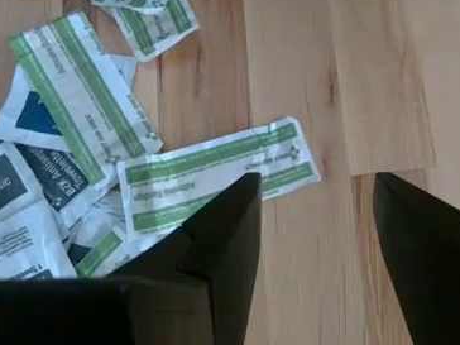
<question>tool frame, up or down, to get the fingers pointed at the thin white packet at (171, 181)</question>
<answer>down</answer>
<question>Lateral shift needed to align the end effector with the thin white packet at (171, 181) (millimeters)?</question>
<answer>left: 62</answer>
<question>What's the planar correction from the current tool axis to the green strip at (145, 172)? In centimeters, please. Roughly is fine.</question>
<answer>left: 7, then down: 3</answer>
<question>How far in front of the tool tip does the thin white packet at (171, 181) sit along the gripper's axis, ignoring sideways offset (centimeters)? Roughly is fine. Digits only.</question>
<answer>7</answer>
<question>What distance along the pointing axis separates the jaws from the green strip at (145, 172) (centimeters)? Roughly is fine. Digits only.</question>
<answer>7</answer>
